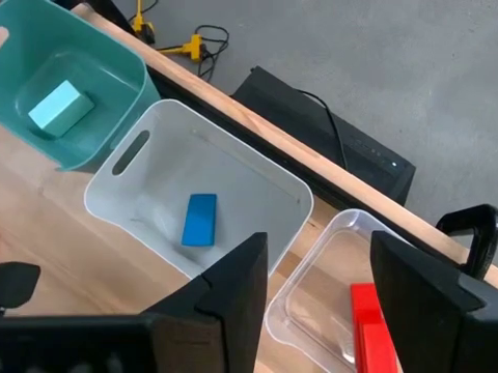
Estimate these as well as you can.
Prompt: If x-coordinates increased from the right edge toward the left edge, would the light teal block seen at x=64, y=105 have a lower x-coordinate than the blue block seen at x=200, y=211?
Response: no

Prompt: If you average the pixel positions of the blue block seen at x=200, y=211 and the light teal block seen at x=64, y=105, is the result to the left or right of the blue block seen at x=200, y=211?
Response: left

